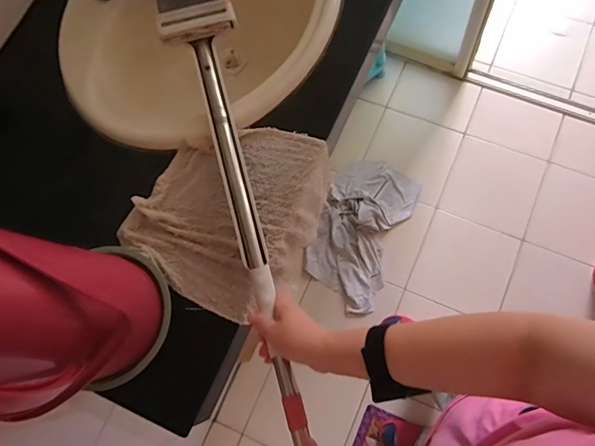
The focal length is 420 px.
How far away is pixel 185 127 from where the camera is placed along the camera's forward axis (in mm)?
723

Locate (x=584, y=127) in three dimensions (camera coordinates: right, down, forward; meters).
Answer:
(1.051, -0.351, 1.436)

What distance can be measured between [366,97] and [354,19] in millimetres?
710

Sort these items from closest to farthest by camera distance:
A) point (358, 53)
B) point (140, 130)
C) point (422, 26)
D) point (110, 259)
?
point (110, 259) → point (140, 130) → point (358, 53) → point (422, 26)

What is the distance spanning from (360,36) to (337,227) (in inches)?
26.61

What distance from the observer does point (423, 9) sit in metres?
1.313

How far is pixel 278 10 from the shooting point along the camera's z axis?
783 mm

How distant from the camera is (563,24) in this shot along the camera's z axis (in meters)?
1.621

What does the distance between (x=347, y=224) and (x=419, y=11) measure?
72.8 cm

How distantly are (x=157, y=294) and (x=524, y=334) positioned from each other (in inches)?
18.26

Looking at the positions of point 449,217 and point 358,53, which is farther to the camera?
point 449,217

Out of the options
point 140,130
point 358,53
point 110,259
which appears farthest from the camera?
point 358,53

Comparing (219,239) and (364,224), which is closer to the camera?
(219,239)

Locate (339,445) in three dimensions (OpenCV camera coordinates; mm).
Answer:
(128, 660, 1235)

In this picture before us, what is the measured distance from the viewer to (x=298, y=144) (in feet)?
2.132

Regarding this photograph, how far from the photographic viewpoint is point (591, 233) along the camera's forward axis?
1329 mm

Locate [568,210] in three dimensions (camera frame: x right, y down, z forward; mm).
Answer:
(946, -44, 1370)

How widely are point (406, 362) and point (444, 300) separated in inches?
38.14

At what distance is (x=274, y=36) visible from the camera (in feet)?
2.634

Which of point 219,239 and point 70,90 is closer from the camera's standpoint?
point 219,239

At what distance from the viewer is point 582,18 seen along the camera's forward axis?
161.1cm

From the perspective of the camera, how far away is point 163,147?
0.705 meters

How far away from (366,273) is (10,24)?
1.060 meters
